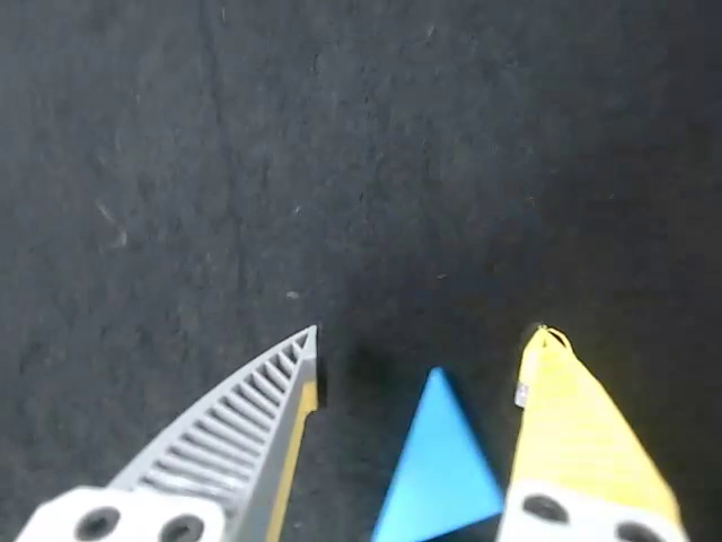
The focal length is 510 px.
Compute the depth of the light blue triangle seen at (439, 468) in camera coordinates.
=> 11.9 cm
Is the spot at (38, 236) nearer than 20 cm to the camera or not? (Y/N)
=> Y
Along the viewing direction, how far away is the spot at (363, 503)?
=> 12.7 cm
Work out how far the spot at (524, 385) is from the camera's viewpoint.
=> 11.2 cm
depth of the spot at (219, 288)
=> 13.5 cm
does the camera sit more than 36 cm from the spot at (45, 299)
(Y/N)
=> N
